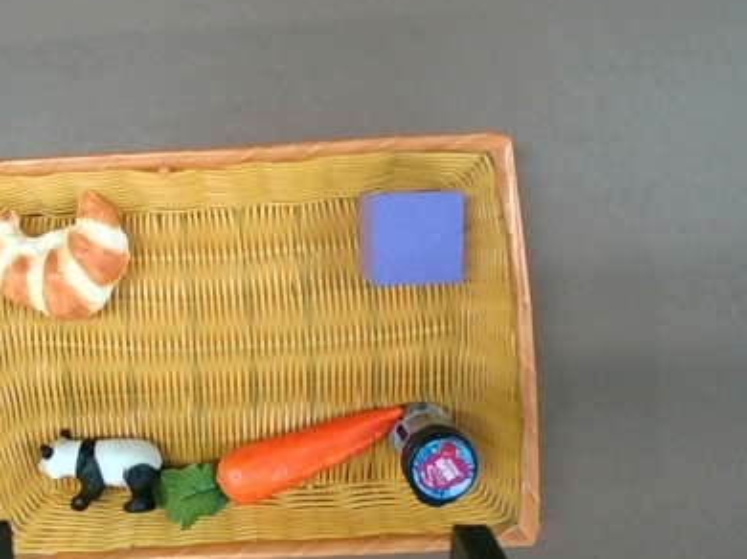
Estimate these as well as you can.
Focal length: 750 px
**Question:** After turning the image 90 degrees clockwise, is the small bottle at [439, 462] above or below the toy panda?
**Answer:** below

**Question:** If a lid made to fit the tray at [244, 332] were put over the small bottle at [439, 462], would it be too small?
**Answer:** no

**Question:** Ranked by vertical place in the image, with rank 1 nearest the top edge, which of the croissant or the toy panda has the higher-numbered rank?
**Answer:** the toy panda

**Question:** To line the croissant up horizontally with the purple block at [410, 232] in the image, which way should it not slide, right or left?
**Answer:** left

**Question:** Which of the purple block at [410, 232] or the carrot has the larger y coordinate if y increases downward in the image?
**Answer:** the carrot

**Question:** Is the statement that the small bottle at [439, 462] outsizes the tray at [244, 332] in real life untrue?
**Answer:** yes

